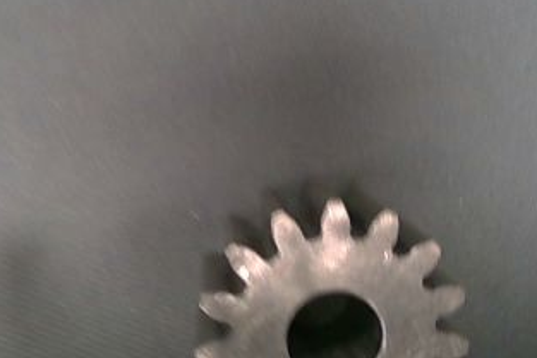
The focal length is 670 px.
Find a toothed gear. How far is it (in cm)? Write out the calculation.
Position in the image: (333, 262)
Edges: (212, 341), (436, 326)
Apparent span = sqrt((436 - 212)^2 + (341 - 326)^2) = 225 px
True span: about 4.1 cm
Depth = focal length * true span / apparent span = 670 * 4.1 / 225 = 12.2 cm
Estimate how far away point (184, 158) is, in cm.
12.4
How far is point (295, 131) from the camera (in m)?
0.125
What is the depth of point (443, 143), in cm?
12.7
